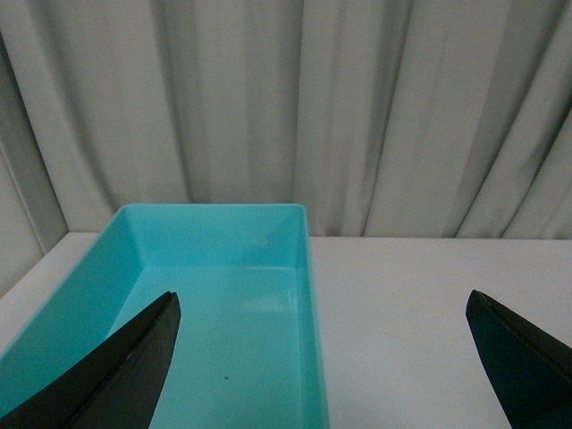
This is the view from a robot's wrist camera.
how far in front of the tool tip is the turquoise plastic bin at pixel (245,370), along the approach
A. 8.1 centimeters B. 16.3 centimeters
B
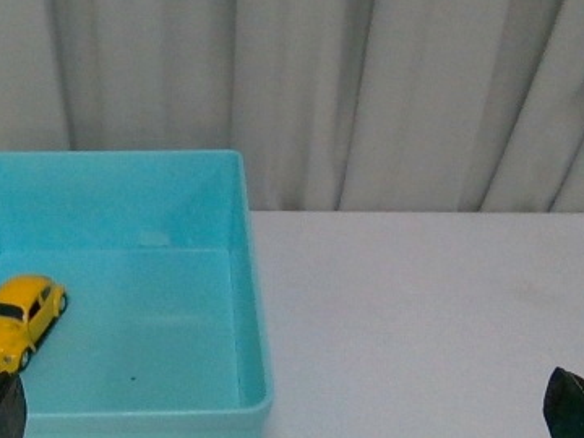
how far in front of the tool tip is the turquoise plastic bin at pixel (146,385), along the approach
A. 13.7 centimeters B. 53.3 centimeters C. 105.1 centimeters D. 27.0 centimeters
D
